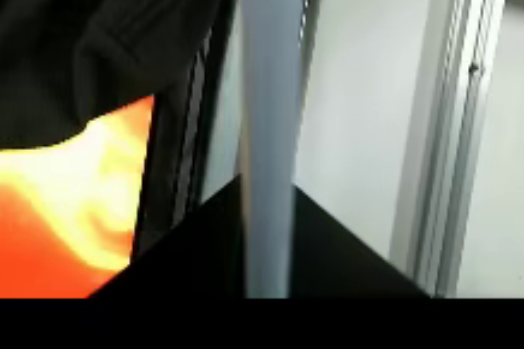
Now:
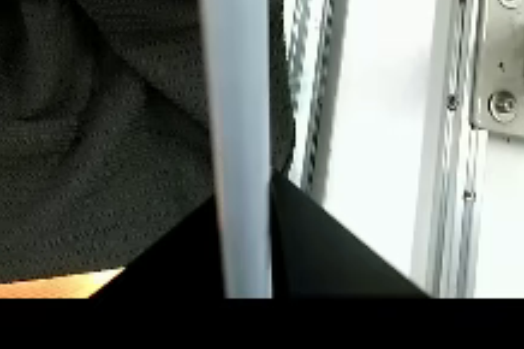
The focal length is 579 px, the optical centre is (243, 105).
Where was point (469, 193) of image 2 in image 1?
[477, 67]
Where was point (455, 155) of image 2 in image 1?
[465, 20]
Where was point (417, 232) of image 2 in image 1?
[414, 106]
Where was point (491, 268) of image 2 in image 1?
[499, 150]
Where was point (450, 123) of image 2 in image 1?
out of view
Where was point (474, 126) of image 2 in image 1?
out of view
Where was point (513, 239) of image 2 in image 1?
out of view
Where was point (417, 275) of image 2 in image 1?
[411, 153]
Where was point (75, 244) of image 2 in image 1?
[21, 97]
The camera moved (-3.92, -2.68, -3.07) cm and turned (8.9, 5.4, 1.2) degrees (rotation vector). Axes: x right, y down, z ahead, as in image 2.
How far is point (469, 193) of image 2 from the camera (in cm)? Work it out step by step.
Same point in image 1: (477, 67)
Lens distortion: small
With the camera's turn undone = (477, 67) rotated by (-8.9, -5.4, -1.2) degrees = (416, 153)
Disparity in x = 416 - 469 = -53 px
Pixels from centre = 416 - 243 = 173 px
Depth = (focal length × move right - pixels from centre × move ahead) / disparity = (579 × (-3.92) - 173 × (-3.07)) / (-53) = (-2269.68 - (-531.11)) / (-53) = -1738.57 / (-53) = 32.8 cm
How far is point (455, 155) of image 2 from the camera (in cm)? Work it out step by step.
Same point in image 1: (465, 20)
Lens distortion: small
With the camera's turn undone = (465, 20) rotated by (-8.9, -5.4, -1.2) degrees = (401, 108)
Disparity in x = 401 - 455 = -54 px
Pixels from centre = 401 - 243 = 158 px
Depth = (focal length × move right - pixels from centre × move ahead) / disparity = (579 × (-3.92) - 158 × (-3.07)) / (-54) = (-2269.68 - (-485.06)) / (-54) = -1784.62 / (-54) = 33.0 cm
